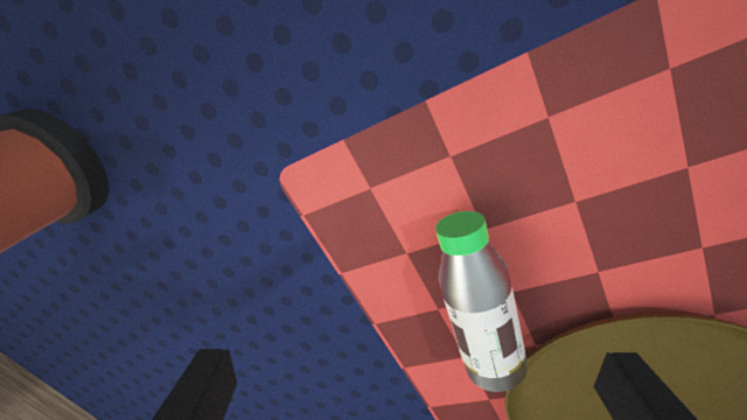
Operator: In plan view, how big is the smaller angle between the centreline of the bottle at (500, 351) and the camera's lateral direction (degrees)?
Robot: about 71 deg
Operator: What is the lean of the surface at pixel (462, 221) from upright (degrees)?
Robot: about 0 deg
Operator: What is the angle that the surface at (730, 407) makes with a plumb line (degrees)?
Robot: about 90 deg
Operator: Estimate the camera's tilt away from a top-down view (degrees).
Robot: about 32 deg
